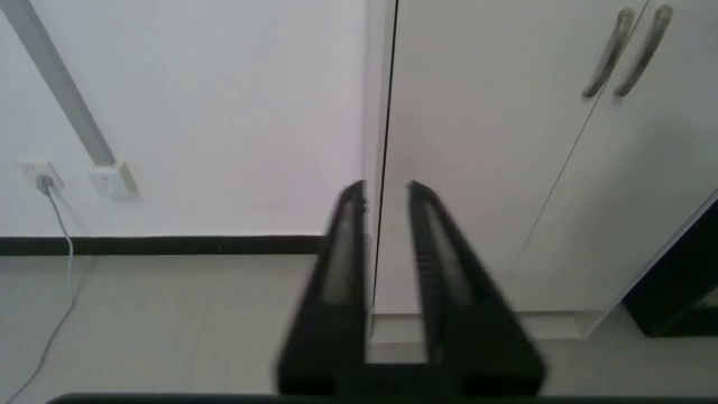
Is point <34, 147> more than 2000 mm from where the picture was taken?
No
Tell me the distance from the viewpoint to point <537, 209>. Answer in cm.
49.2 cm
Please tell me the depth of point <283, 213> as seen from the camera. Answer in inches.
31.9 in
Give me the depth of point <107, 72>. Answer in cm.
59.5 cm
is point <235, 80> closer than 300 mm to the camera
No
